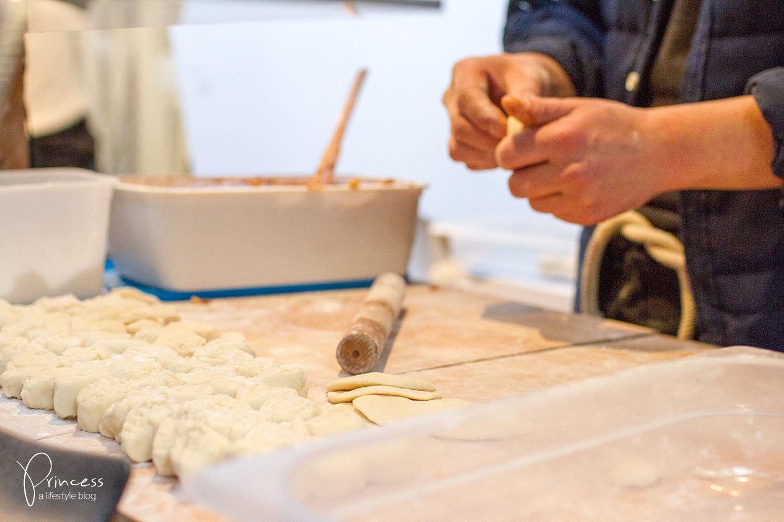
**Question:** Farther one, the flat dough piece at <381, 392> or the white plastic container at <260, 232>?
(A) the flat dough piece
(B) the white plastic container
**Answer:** (B)

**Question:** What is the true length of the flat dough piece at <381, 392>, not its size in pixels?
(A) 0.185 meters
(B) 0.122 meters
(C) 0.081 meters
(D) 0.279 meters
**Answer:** (C)

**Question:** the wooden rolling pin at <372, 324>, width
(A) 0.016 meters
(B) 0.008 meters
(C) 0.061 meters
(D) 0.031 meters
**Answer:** (D)

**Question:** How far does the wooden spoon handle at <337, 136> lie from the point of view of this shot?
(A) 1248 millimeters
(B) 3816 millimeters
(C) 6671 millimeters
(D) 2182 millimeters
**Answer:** (A)

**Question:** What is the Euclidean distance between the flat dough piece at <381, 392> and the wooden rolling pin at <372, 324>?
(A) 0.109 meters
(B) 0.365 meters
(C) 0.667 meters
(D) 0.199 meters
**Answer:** (A)

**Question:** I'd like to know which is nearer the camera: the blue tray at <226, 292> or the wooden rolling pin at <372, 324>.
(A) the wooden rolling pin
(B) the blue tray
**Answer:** (A)

